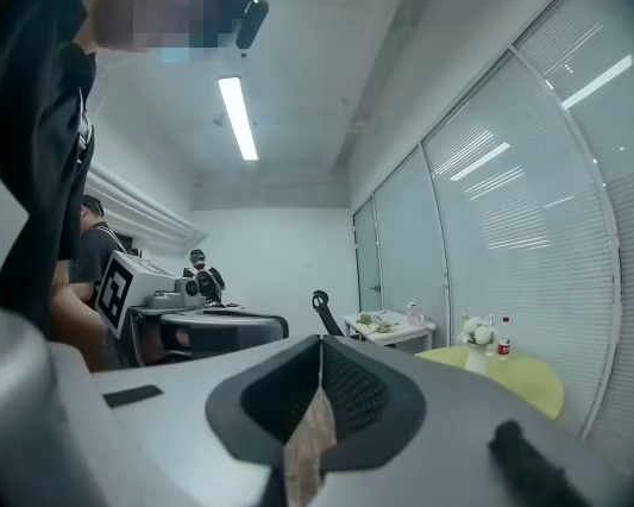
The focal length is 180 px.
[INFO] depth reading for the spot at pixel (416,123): 1.39m
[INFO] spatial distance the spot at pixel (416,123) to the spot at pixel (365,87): 1.08m
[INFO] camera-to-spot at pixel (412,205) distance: 1.66m
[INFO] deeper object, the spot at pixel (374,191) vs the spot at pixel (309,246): the spot at pixel (309,246)
